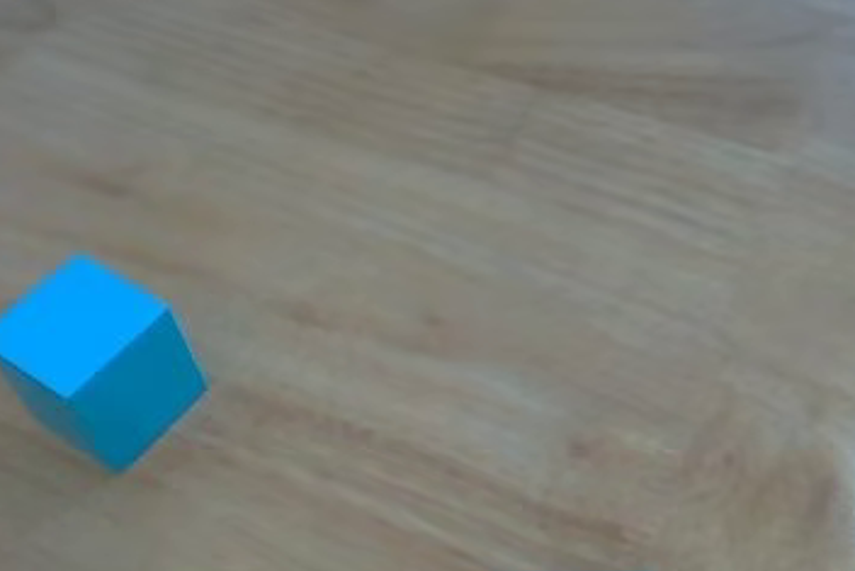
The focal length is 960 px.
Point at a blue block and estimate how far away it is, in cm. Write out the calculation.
Location: (93, 351)
Edges: (30, 289), (168, 426)
Apparent span = sqrt((168 - 30)^2 + (426 - 289)^2) = 194 px
Actual span: about 4.2 cm
Depth = focal length * actual span / apparent span = 960 * 4.2 / 194 = 20.8 cm
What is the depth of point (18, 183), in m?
0.277
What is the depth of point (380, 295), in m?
0.249
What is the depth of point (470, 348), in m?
0.238
